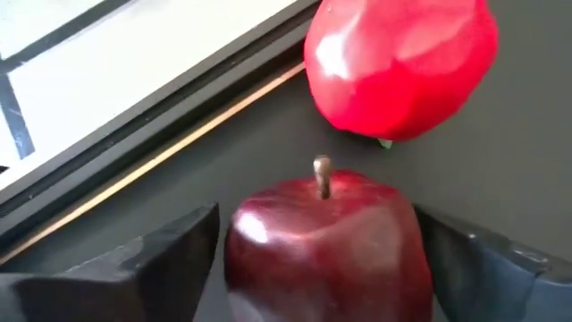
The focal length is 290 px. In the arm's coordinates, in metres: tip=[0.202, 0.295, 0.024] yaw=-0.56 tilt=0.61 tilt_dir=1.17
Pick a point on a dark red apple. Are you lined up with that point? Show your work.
Dark red apple: pixel (326, 241)
Going straight down, the gripper lands at: (315, 214)
Error right in the picture ≈ 0.004 m
Error up in the picture ≈ -0.010 m
Picture right, in the arm's axes = (cos(yaw), sin(yaw)) = (cos(-0.56), sin(-0.56)) = (0.847, -0.531)
Picture up, in the arm's axes = (-sin(yaw), cos(yaw)) = (0.531, 0.847)
Move = error right × picture right + error up × picture up = 0.004 × (0.847, -0.531) + (-0.010) × (0.531, 0.847) = (-0.002, -0.011) m
New position = tip + move = (0.202, 0.295) + (-0.002, -0.011) = (0.200, 0.284) m
Length of the move = √((-0.002)² + (-0.011)²) = 0.011 m
Lined up (within 0.02 m)? 0.011 < 0.02, so yes
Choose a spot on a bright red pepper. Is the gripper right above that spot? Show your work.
Bright red pepper: pixel (399, 62)
Going straight down, the gripper lands at: (315, 214)
Error right in the picture ≈ 0.028 m
Error up in the picture ≈ 0.044 m
Picture right, in the arm's axes = (cos(yaw), sin(yaw)) = (cos(-0.56), sin(-0.56)) = (0.847, -0.531)
Picture up, in the arm's axes = (-sin(yaw), cos(yaw)) = (0.531, 0.847)
Move = error right × picture right + error up × picture up = 0.028 × (0.847, -0.531) + 0.044 × (0.531, 0.847) = (0.047, 0.022) m
New position = tip + move = (0.202, 0.295) + (0.047, 0.022) = (0.249, 0.317) m
Length of the move = √(0.047² + 0.022²) = 0.052 m
Lined up (within 0.02 m)? 0.052 ≥ 0.02, so no
